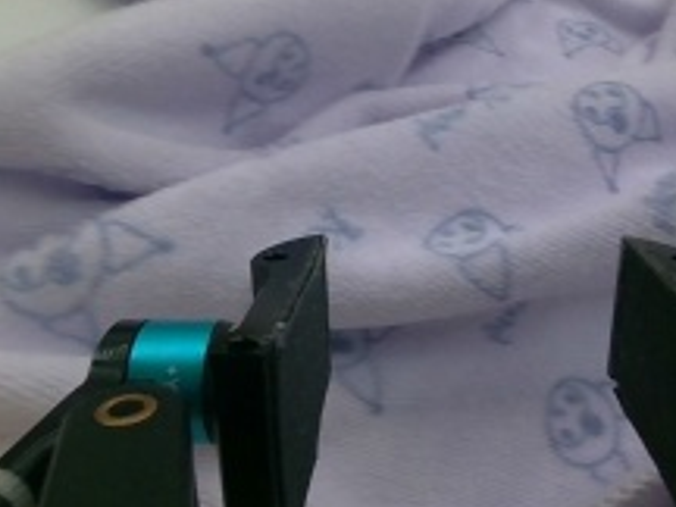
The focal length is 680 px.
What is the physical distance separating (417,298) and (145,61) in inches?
3.22

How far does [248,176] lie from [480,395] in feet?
0.202

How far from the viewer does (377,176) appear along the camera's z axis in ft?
0.451

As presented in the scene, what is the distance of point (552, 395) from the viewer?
12.2 cm

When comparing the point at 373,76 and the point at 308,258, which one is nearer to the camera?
the point at 308,258

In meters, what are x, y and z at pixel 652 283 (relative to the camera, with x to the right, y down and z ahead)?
(0.041, 0.004, 0.084)

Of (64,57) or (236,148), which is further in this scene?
(236,148)

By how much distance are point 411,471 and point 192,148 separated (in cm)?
9.2

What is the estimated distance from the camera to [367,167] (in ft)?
0.454

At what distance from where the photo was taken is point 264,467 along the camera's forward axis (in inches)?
2.89

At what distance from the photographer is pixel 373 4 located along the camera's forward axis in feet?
0.590

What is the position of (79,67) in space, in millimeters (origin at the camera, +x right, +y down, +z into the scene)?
(-53, -39, 147)

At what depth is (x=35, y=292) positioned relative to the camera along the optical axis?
12.5 cm

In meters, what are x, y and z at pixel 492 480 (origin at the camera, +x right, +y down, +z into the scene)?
(0.026, 0.038, 0.112)

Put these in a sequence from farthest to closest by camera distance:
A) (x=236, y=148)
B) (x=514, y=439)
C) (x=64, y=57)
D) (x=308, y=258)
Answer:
(x=236, y=148) → (x=64, y=57) → (x=514, y=439) → (x=308, y=258)

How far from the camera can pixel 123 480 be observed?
0.059 meters

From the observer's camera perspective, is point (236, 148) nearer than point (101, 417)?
No

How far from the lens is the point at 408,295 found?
0.121 meters

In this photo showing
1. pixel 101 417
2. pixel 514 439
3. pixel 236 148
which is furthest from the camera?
pixel 236 148

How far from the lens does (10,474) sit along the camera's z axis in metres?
0.067

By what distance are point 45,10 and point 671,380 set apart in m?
0.212

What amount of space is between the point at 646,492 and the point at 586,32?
177mm

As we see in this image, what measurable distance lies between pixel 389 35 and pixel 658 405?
131 millimetres
